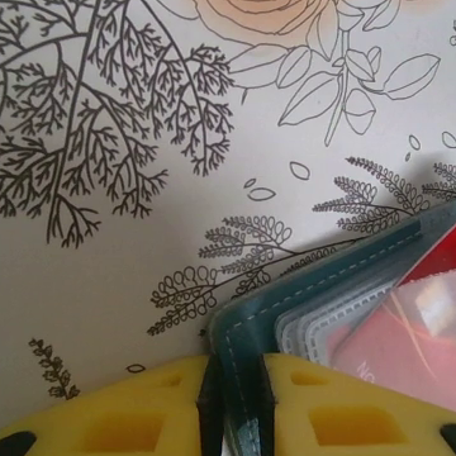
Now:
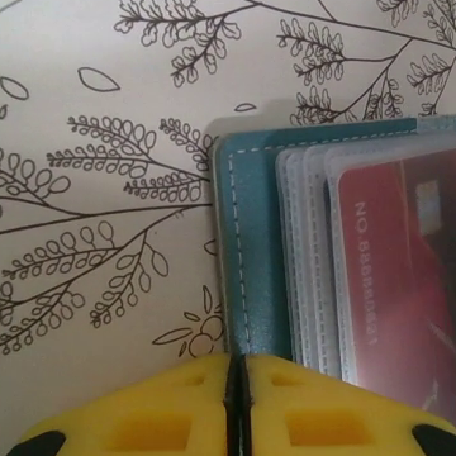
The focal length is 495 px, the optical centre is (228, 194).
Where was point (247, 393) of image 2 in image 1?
on the gripper
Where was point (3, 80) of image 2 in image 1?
[411, 137]
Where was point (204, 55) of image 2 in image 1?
out of view
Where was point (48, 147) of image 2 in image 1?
[423, 181]
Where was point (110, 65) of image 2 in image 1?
out of view
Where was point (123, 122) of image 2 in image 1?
out of view
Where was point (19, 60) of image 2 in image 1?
[419, 125]
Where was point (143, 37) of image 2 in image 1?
out of view
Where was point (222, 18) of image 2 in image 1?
out of view
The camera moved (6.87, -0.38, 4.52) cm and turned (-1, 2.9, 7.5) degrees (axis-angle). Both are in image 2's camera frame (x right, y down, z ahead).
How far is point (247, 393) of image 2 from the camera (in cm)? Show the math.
Same point in image 1: it moves with the camera, so can't triangulate
Estimated depth ≈ 7.4 cm
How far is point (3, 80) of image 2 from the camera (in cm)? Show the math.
Same point in image 1: (411, 137)
Lens distortion: small
Without the rotation = (411, 137) rotated by (1, -2.9, -7.5) degrees = (374, 108)
Shift in x = 374 - 3 = 371 px
Pixels from centre = 374 - 228 = 146 px
Depth = (focal length * move right - pixels from centre * move ahead) / shift = (495 * 6.87 - 146 * 4.52) / 371 = (3400.65 - 659.92) / 371 = 2740.73 / 371 = 7.4 cm
